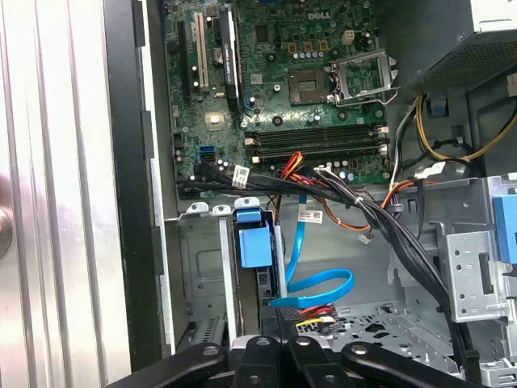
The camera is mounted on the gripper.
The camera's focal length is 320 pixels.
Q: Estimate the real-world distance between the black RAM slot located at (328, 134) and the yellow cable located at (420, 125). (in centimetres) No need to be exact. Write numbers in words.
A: Ten centimetres
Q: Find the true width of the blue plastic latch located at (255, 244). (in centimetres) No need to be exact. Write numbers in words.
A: Two centimetres
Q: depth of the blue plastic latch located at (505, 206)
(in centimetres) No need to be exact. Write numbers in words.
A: Twenty-one centimetres
